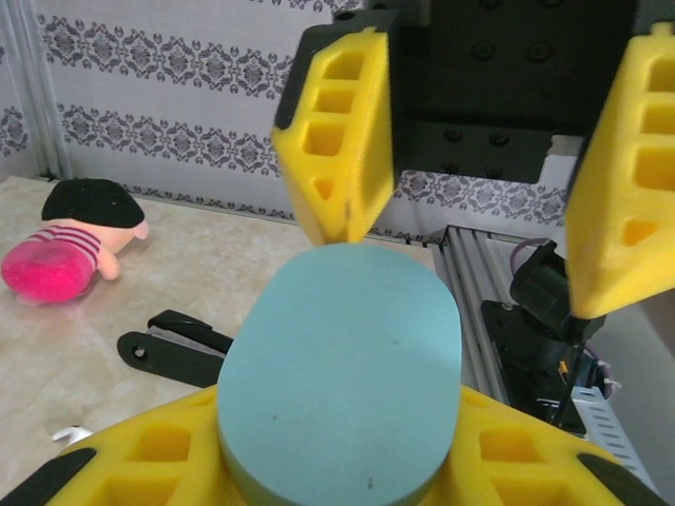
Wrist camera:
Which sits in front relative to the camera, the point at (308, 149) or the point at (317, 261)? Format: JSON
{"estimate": "point at (317, 261)"}
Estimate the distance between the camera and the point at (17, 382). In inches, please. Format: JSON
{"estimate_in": 15.0}
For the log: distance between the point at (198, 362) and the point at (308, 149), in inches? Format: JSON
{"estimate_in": 13.2}
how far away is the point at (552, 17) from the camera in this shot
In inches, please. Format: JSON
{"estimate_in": 4.5}
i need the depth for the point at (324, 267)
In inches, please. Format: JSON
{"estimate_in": 3.5}
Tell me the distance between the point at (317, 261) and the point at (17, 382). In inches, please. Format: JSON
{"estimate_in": 16.8}
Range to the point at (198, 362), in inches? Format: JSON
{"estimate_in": 15.6}
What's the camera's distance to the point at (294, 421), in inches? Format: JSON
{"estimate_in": 2.4}
